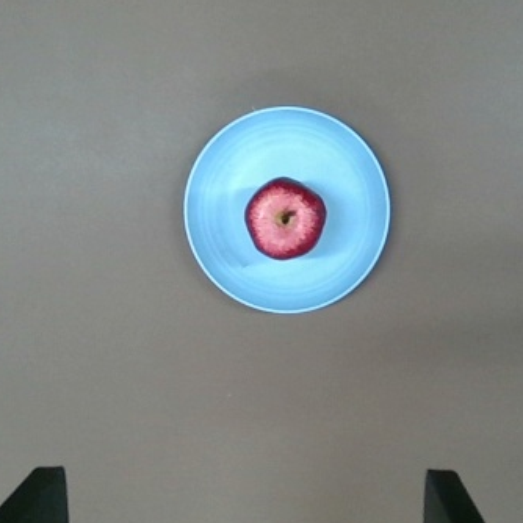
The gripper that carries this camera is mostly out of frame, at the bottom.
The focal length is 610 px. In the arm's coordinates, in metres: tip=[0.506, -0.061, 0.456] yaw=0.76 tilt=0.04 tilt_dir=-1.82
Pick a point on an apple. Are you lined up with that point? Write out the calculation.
Apple: pixel (287, 213)
Spot straight below the gripper: (289, 289)
Error right in the picture ≈ 0.001 m
Error up in the picture ≈ 0.075 m
Picture right, in the arm's axes = (cos(yaw), sin(yaw)) = (cos(0.76), sin(0.76)) = (0.725, 0.689)
Picture up, in the arm's axes = (-sin(yaw), cos(yaw)) = (-0.689, 0.725)
Move = error right × picture right + error up × picture up = 0.001 × (0.725, 0.689) + 0.075 × (-0.689, 0.725) = (-0.051, 0.055) m
Target = tip + move = (0.506, -0.061) + (-0.051, 0.055) = (0.455, -0.006) m
Length of the move = √((-0.051)² + 0.055²) = 0.075 m
Lined up (within 0.02 m)? 0.075 ≥ 0.02, so no
